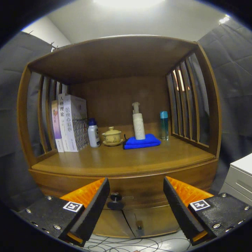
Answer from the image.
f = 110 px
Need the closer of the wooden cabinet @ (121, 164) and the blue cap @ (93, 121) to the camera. The wooden cabinet, I think.
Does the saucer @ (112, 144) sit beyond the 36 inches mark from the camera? no
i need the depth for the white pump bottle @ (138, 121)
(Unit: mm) Roughly 491 millimeters from the viewpoint.
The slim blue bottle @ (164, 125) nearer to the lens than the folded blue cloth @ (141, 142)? no
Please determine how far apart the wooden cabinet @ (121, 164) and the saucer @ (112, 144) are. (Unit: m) About 0.193 meters apart.
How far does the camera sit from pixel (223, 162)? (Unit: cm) It's about 73.5 centimeters away.
